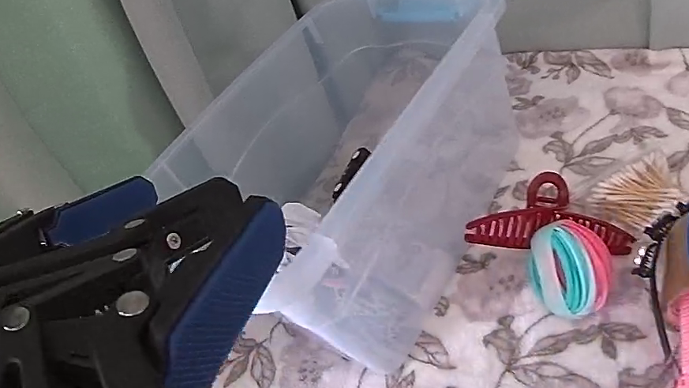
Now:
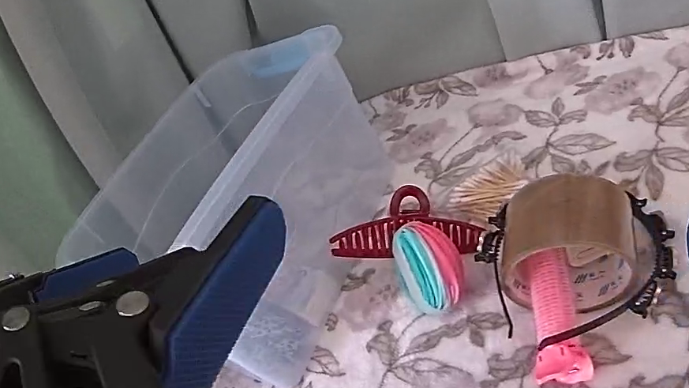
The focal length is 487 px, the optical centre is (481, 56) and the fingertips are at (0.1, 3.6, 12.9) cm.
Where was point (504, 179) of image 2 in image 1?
[653, 183]
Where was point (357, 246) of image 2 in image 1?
[493, 233]
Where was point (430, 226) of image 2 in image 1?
[584, 227]
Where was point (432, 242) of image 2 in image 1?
[590, 246]
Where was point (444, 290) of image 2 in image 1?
[594, 297]
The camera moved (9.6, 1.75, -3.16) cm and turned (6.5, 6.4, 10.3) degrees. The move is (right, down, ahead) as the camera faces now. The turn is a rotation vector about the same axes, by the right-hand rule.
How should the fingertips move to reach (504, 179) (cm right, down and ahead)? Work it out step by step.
In image 1: (653, 183)
Lens distortion: too large to triangulate
Depth by eye ≈ 39.0 cm
Right of the camera ≈ 1.9 cm
Down from the camera ≈ 10.1 cm
From the fingertips = (right, down, depth) - fingertips = (1.9, 10.1, 39.0) - (0.1, 3.6, 12.9) = (1.8, 6.5, 26.1) cm
Between the fingers? no
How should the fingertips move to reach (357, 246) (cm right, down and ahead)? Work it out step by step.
In image 1: (493, 233)
Lens distortion: too large to triangulate
Depth by eye ≈ 34.9 cm
Right of the camera ≈ -9.7 cm
Down from the camera ≈ 14.7 cm
From the fingertips = (right, down, depth) - fingertips = (-9.7, 14.7, 34.9) - (0.1, 3.6, 12.9) = (-9.8, 11.1, 22.0) cm
Between the fingers? no
